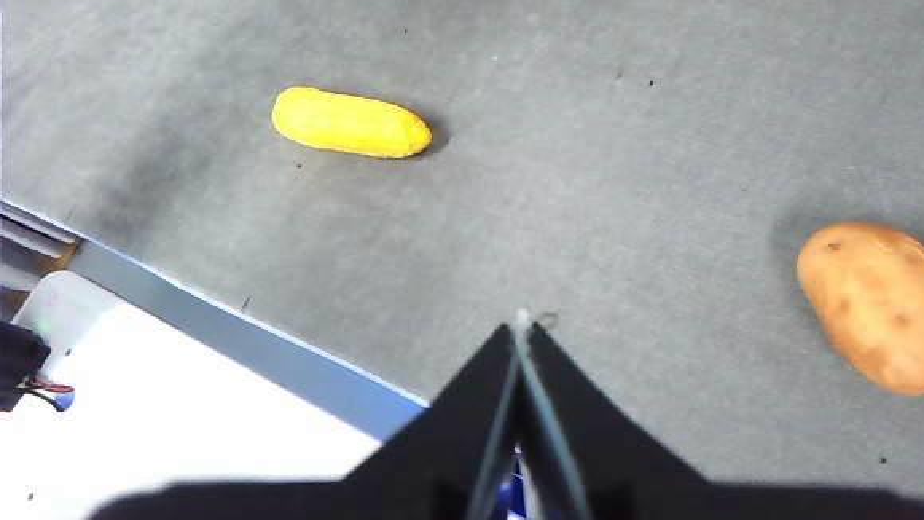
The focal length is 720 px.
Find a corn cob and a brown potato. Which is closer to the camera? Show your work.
Corn cob: at (352, 123), depth ≈ 51.3 cm
Brown potato: at (884, 305), depth ≈ 33.8 cm
Compare the depths: 33.8 < 51.3
Closer: brown potato
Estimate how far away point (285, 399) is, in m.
0.483
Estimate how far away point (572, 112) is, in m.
0.505
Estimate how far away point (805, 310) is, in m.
0.403
